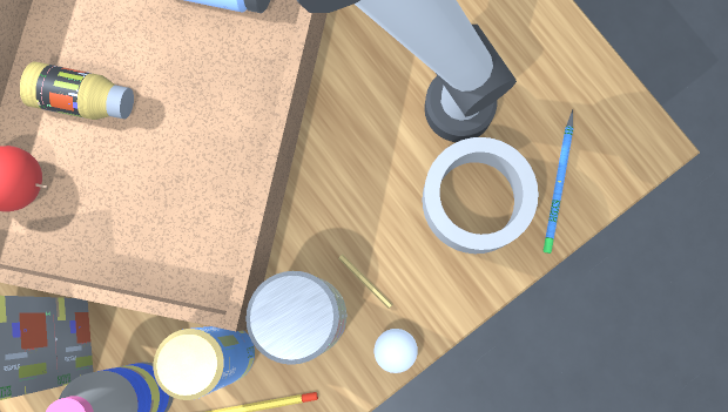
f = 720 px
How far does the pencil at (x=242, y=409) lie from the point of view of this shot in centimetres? 67.3
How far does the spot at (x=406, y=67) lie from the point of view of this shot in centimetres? 72.1
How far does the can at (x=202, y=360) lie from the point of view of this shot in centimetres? 55.5
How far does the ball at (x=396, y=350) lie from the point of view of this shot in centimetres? 64.3
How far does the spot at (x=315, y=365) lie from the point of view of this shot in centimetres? 68.3
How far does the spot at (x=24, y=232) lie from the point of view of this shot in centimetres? 70.9
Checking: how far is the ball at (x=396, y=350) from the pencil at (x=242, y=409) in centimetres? 15.4
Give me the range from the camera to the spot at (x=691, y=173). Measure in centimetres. 138.6
